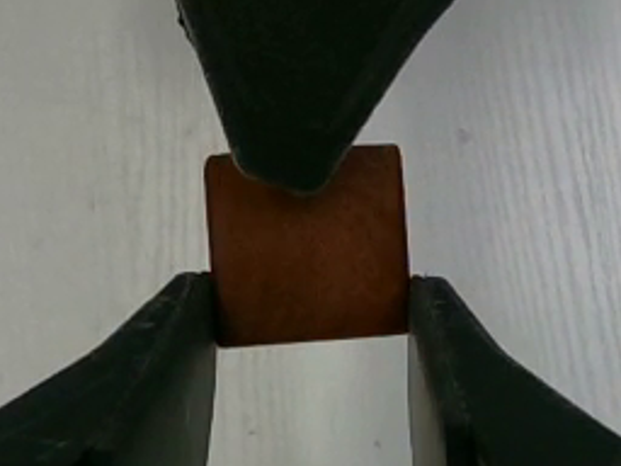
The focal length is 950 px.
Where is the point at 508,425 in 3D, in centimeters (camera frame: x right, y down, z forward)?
(1.8, 1.8, 8.7)

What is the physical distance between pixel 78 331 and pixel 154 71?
0.275 feet

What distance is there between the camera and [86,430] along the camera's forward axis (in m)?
0.090

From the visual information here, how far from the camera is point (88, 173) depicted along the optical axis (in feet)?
0.979

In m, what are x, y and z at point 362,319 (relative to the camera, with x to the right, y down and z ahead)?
(0.009, 0.014, 0.155)

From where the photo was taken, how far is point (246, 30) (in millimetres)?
118

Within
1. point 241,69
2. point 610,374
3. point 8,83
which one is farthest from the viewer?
point 8,83

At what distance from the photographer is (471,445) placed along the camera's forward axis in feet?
0.270

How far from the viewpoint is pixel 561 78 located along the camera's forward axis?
11.45 inches

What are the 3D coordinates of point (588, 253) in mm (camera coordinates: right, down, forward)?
(85, 6, 285)

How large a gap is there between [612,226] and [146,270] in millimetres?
143

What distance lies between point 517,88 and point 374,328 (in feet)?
0.522

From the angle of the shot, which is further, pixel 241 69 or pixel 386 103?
pixel 386 103

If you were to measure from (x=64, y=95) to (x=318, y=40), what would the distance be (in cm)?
19.8

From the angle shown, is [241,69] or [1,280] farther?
[1,280]

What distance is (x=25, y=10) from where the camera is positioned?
1.002 feet

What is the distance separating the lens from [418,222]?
0.950 ft

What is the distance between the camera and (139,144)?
0.978 ft

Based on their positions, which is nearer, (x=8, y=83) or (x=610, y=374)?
(x=610, y=374)

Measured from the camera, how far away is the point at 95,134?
300 mm

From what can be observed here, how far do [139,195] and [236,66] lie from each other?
0.595ft

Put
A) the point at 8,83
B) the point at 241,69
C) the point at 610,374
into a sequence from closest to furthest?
the point at 241,69 < the point at 610,374 < the point at 8,83

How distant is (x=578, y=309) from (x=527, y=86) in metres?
0.071
